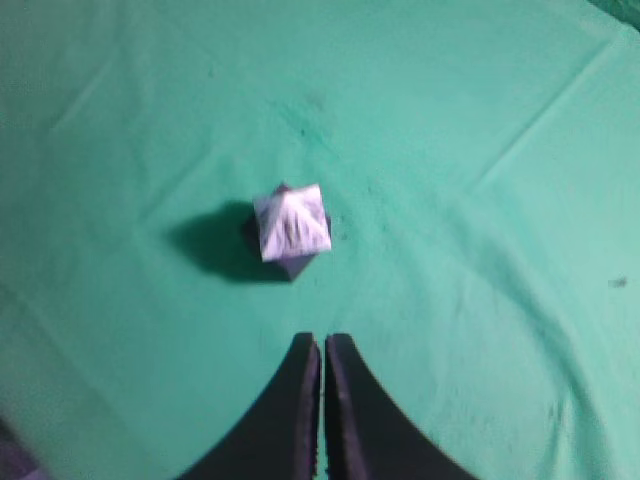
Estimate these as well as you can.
The distance from the camera to pixel column 622, row 383 is 46 centimeters.
From the look of it, the cube at column 297, row 267 is 45 centimeters from the camera.
Of the pyramid at column 291, row 222 and pixel column 160, row 269, the shallower in depth is the pyramid at column 291, row 222.
Pixel column 188, row 292 has a depth from the camera of 47 centimeters.
Pixel column 454, row 276 appears at a camera distance of 50 centimeters.
